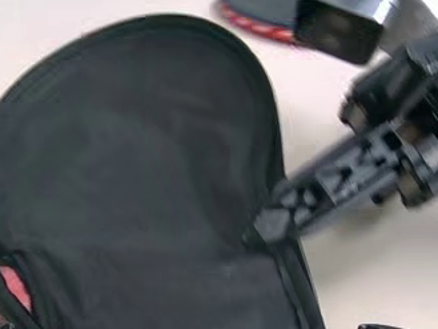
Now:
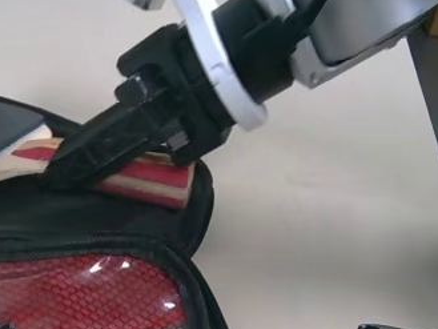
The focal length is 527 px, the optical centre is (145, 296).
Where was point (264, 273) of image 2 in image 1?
out of view
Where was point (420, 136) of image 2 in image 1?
out of view
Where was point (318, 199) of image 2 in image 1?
out of view
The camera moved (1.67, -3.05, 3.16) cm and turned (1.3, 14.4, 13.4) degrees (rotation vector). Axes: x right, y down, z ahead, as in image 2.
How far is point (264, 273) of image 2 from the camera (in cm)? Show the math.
Match in image 1: out of view, so can't triangulate
Depth ≈ 26.4 cm
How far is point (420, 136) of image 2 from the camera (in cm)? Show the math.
Match in image 1: out of view, so can't triangulate
Depth ≈ 37.2 cm
